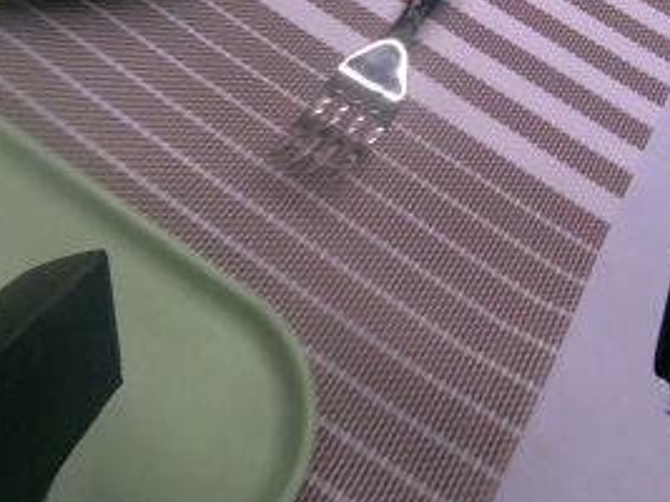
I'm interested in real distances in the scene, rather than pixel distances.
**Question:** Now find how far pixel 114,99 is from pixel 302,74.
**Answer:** 5.7 cm

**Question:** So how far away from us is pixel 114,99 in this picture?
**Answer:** 15.8 cm

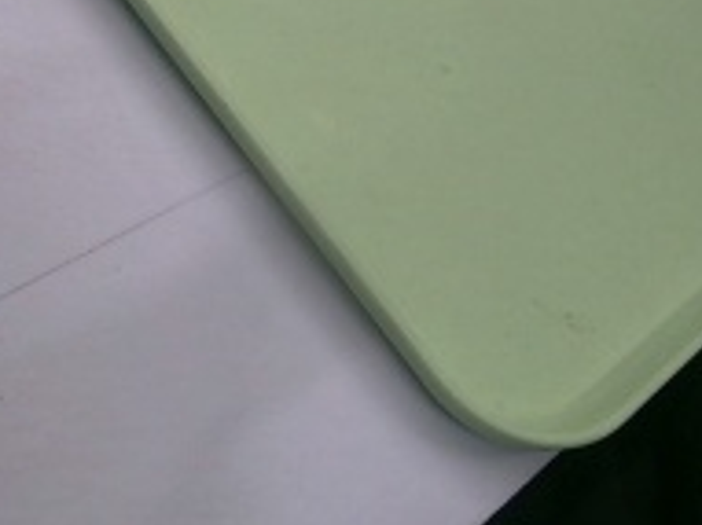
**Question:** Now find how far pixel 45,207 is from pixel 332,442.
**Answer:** 9.0 cm

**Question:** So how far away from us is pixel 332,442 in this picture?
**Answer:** 18.9 cm

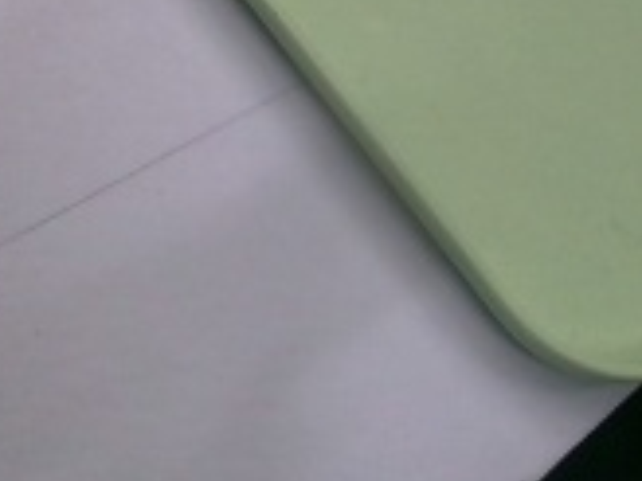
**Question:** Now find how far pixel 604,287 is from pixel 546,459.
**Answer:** 4.5 cm

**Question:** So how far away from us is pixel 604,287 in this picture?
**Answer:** 20.6 cm

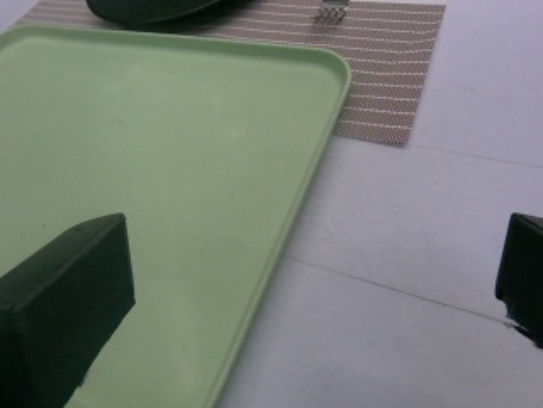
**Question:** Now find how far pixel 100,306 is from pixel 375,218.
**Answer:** 15.7 cm

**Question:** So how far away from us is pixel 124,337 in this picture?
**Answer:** 19.3 cm

